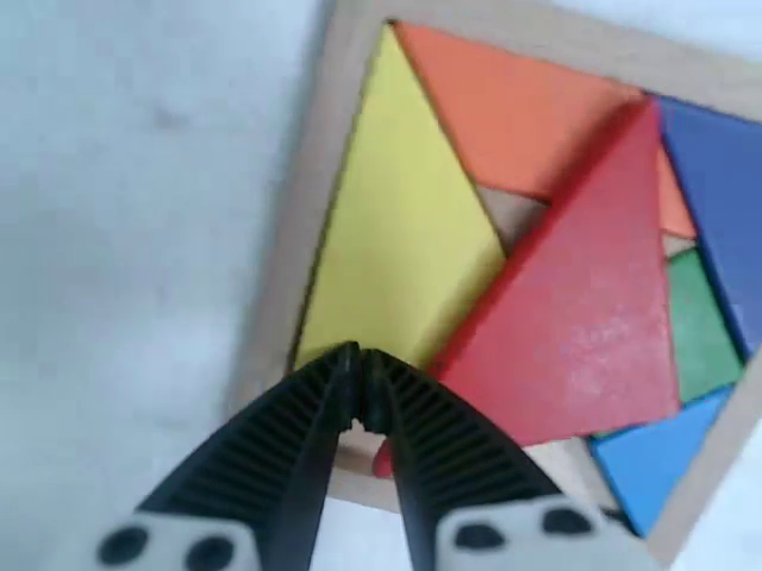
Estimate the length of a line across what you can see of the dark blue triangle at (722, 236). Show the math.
True size ≈ 4.9 cm
Edges: (710, 111), (732, 334)
Size in pixels = √((732 - 710)² + (334 - 111)²) = 224 px
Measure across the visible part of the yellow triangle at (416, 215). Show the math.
True size ≈ 3.5 cm
Edges: (337, 194), (497, 237)
Size in pixels = √((497 - 337)² + (237 - 194)²) = 166 px
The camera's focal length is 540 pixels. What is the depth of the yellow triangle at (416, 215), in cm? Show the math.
Depth = focal length · true size / size in pixels = 540 · 3.5 / 166 = 11.4 cm
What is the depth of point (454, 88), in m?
0.104
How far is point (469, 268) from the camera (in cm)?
11.7
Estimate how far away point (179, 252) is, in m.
0.125
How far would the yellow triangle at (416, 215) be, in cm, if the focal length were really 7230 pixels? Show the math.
Depth = focal length · true size / size in pixels = 7230 · 3.5 / 166 = 152.4 cm
